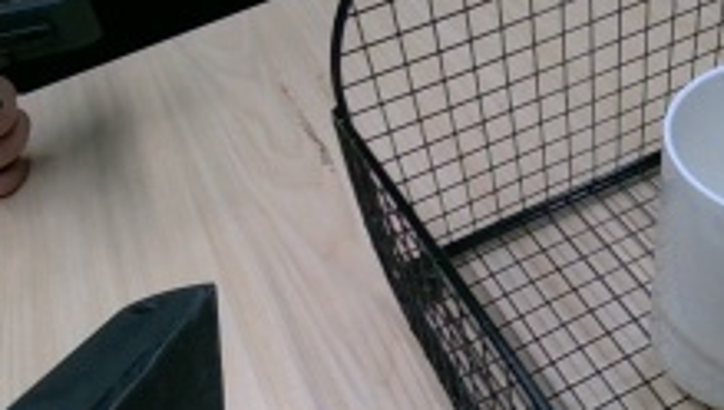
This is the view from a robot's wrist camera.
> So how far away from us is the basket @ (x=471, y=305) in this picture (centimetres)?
About 18.2 centimetres
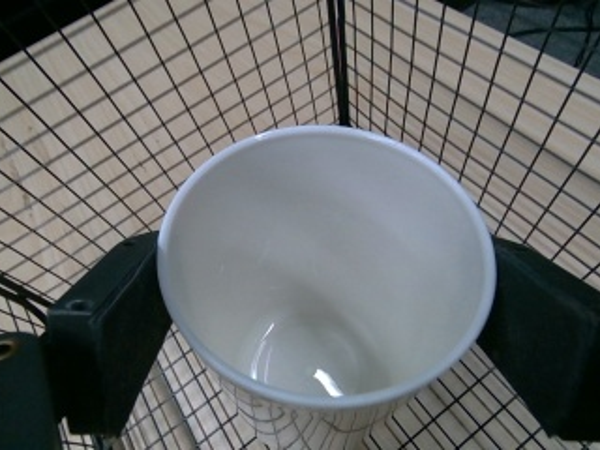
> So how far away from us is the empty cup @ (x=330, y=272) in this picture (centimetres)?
About 13.0 centimetres
